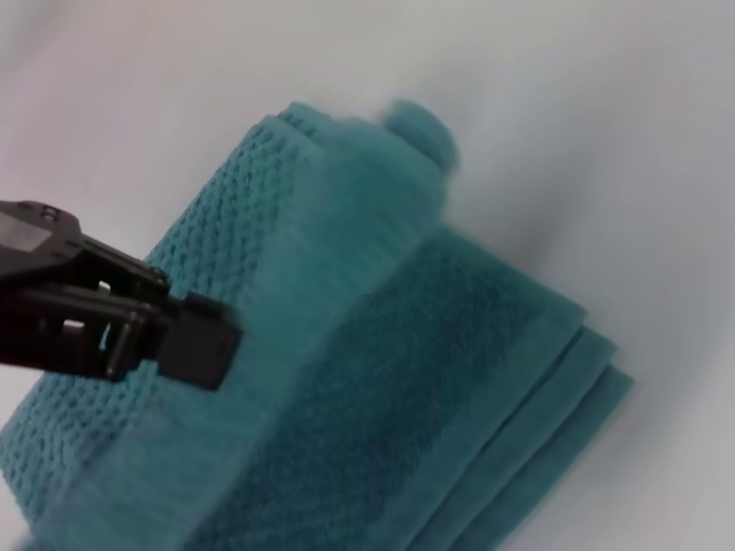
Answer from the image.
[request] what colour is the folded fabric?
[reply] The folded fabric is teal.
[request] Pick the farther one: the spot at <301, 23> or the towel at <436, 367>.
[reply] The spot at <301, 23> is the more distant one.
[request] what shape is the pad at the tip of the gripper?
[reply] roughly square
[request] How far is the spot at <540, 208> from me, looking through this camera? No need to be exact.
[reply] I'd say 28cm.
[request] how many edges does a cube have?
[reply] A cube has 12 edges.
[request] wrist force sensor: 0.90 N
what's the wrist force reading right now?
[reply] The wrist force sensor reads 0.90 N.
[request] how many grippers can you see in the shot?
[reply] just one
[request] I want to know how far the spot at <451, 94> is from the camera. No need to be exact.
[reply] About 29cm.
